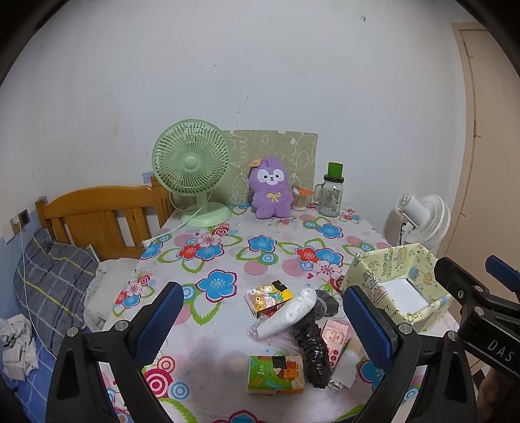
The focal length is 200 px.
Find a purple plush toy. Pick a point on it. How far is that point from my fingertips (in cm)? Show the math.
Where the fingertips would meet: pixel (261, 279), depth ~ 13.1 cm
Purple plush toy: pixel (271, 188), depth ~ 64.1 cm
Forward = object depth - fingertip depth = 64.1 - 13.1 = 51.0 cm
Right of the fingertips ~ 3.1 cm
Down from the fingertips ~ -15.9 cm
Straight-line distance = sqrt(forward**2 + right**2 + down**2) = sqrt(51.0**2 + 3.1**2 + (-15.9)**2) = 53.5 cm
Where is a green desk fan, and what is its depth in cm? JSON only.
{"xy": [192, 169], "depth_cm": 47.7}
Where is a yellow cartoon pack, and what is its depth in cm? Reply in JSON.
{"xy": [267, 296], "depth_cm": 33.1}
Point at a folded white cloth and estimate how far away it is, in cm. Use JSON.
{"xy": [344, 371], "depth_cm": 20.7}
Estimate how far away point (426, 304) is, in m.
0.292
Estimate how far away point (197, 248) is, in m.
0.501
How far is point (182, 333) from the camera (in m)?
0.278
